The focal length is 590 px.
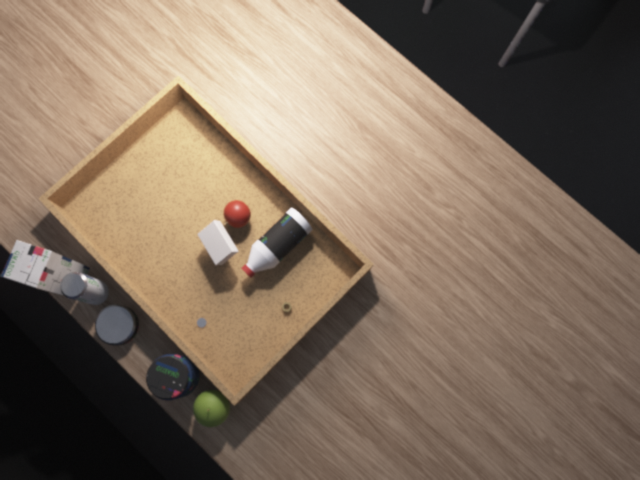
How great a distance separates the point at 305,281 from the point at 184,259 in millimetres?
271

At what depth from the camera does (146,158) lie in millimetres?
1352

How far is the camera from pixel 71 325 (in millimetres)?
2156

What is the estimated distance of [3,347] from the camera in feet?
6.18

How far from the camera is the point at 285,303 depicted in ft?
4.20

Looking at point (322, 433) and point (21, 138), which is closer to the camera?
point (322, 433)

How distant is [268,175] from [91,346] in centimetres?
120.8

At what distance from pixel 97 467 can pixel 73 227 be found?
32.47 inches

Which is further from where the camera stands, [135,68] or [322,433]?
[135,68]

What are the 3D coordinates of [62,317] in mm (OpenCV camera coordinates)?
(-937, 282, 2162)

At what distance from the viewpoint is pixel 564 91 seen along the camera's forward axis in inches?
93.12

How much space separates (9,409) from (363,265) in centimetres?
104.0

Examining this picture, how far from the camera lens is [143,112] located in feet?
4.26

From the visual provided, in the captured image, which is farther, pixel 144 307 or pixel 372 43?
pixel 372 43

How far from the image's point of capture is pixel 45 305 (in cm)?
217.0

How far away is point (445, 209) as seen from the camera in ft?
4.39

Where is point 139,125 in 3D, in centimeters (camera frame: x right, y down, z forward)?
(-40.2, -25.5, 132.2)

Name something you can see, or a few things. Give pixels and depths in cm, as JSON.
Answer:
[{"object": "box", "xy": [217, 242], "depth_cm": 124.2}, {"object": "bottle", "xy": [277, 242], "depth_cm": 124.9}]
